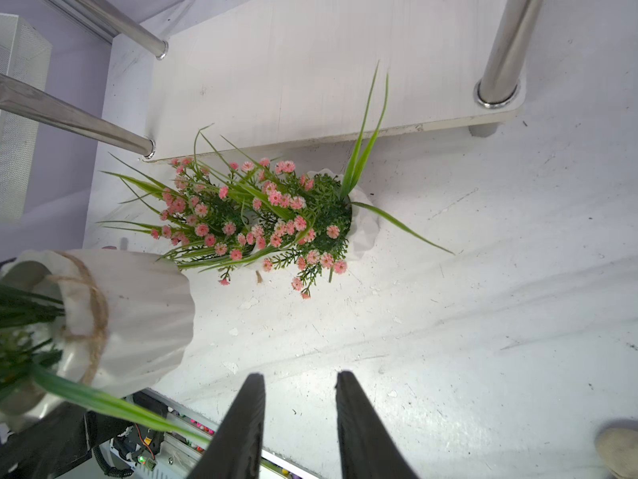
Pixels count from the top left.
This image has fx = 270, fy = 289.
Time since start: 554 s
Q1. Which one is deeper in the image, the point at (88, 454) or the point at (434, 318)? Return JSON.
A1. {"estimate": "point at (88, 454)"}

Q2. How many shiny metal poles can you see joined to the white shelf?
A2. Three poles

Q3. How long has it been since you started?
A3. 554 s

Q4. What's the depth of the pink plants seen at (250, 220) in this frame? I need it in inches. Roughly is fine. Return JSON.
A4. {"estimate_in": 9}

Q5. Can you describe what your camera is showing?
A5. Your gripper is above a pale, streaked floor where pink flowers with green leaves sit beside a low white shelf.

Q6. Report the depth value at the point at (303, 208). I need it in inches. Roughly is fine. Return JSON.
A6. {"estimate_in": 8}

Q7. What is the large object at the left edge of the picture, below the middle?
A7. It is a white pot with twine tied around it and green leaves inside.

